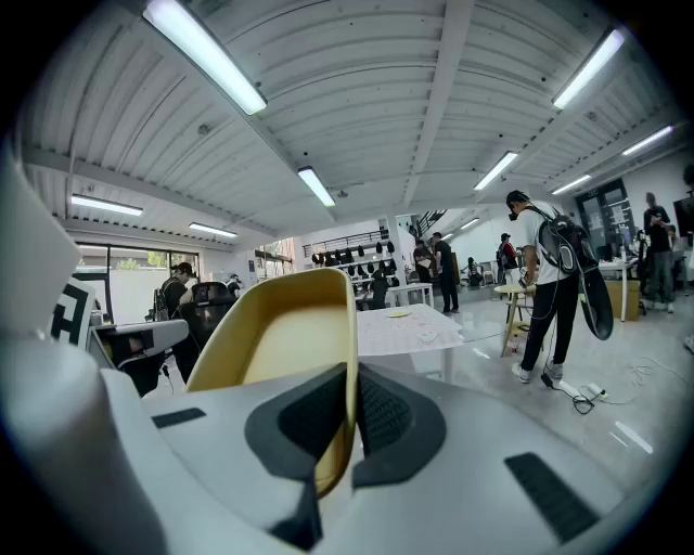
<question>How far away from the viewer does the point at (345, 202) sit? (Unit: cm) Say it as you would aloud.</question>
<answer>three hundred eighty-two centimetres</answer>
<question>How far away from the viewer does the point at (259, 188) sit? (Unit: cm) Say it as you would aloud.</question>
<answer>two hundred fifty-six centimetres</answer>
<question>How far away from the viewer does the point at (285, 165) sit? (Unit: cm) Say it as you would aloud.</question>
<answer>one hundred eighty-six centimetres</answer>
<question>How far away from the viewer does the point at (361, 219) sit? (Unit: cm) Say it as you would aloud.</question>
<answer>four hundred forty-five centimetres</answer>
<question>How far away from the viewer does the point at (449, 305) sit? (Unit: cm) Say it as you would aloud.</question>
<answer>three hundred thirty-two centimetres</answer>
